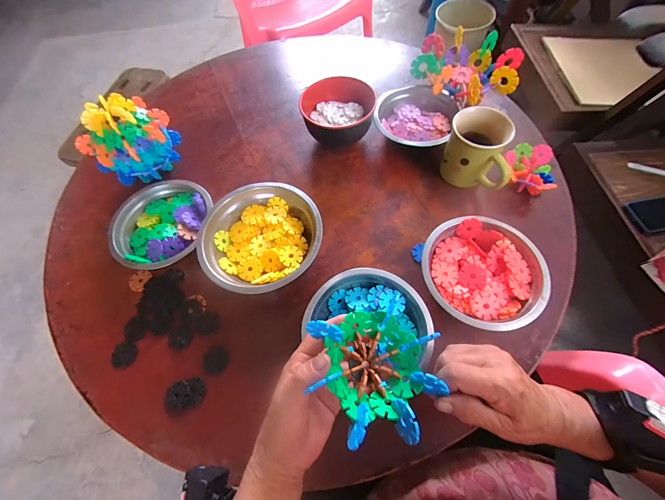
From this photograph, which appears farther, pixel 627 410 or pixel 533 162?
pixel 533 162

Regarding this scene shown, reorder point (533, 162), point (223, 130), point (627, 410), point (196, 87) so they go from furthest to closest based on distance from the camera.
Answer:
point (196, 87) → point (223, 130) → point (533, 162) → point (627, 410)

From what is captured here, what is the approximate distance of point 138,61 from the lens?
57.24 inches

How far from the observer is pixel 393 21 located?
4.702 feet

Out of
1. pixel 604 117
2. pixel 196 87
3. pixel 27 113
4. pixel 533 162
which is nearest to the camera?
pixel 533 162

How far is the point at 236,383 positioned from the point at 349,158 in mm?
374

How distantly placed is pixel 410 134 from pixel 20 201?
1.515 m

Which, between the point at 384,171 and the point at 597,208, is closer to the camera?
the point at 384,171

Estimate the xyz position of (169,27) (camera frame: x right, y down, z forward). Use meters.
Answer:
(-0.858, -1.170, 1.533)

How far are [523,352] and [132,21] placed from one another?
7.112 ft

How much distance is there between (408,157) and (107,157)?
453 mm

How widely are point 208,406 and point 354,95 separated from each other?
500 millimetres

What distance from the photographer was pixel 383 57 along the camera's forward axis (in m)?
0.602

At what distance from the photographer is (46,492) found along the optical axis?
73.0cm

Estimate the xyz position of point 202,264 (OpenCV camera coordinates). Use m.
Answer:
(-0.169, 0.019, 0.376)

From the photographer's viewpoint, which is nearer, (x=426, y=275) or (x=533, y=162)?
(x=426, y=275)

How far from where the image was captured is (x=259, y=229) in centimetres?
42.9

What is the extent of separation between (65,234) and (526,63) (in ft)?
4.024

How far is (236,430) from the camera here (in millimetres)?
336

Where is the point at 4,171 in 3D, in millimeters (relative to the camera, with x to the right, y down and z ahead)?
(-1319, -317, 1168)

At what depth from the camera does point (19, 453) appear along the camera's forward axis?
780 mm

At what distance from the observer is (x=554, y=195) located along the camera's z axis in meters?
0.435

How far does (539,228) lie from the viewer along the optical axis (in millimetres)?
422
